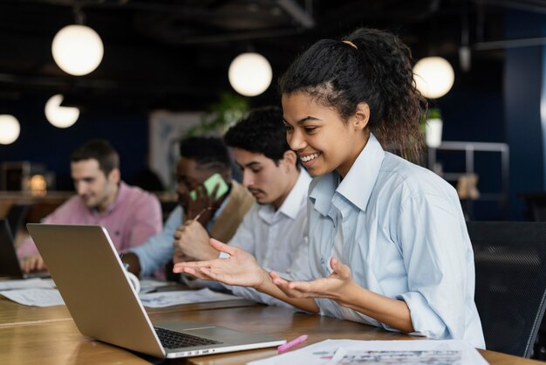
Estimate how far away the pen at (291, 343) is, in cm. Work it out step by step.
Edges: (278, 351), (308, 336)
Real size across the view ≈ 6.9 cm
Size in the image = sqrt((308 - 278)^2 + (351 - 336)^2) = 34 px
Focal length ≈ 710 px
Distance = focal length * real size / size in the image = 710 * 6.9 / 34 = 144.1 cm
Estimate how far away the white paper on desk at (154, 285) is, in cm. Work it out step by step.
Edges: (140, 284), (169, 284)
Real size across the view ≈ 11.4 cm
Size in the image = 169 - 140 = 29 px
Distance = focal length * real size / size in the image = 710 * 11.4 / 29 = 279.1 cm
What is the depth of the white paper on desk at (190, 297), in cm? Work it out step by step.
Edges: (142, 304), (239, 297)
Real size across the view ≈ 31.5 cm
Size in the image = sqrt((239 - 142)^2 + (304 - 297)^2) = 97 px
Distance = focal length * real size / size in the image = 710 * 31.5 / 97 = 230.6 cm
